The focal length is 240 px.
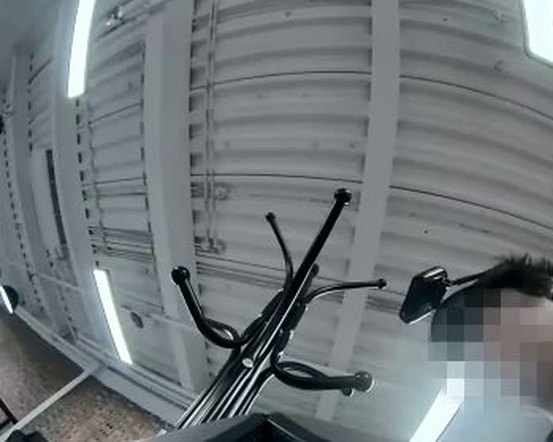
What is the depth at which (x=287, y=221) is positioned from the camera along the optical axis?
76.23 inches

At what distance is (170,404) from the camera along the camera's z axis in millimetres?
2415

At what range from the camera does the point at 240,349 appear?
0.801 ft

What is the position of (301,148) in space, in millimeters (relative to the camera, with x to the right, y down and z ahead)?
(186, -544, 1824)

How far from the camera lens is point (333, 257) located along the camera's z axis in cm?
183.9

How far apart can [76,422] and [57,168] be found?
136.22 inches

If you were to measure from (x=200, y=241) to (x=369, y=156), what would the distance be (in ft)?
5.402

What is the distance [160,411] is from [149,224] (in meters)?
2.485

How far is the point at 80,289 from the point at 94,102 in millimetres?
2601

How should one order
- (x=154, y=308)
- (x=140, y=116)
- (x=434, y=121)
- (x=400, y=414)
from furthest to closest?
(x=154, y=308), (x=140, y=116), (x=400, y=414), (x=434, y=121)

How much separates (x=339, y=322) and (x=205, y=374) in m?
1.992

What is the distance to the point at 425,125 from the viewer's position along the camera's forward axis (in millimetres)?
1512

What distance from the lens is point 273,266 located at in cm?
203.9

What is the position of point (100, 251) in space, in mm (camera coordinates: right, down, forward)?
(-2496, 288, 2932)

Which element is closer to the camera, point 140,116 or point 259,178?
point 259,178

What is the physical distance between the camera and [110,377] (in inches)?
106.58

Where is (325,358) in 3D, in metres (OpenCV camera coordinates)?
(0.486, 1.270, 1.962)

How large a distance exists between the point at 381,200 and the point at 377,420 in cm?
223.8

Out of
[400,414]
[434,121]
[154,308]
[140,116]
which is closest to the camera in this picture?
[434,121]

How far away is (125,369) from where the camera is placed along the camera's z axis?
275.1 centimetres

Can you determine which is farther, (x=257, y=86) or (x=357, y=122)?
(x=257, y=86)

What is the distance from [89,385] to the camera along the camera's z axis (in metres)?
2.468

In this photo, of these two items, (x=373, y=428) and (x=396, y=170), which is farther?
(x=373, y=428)
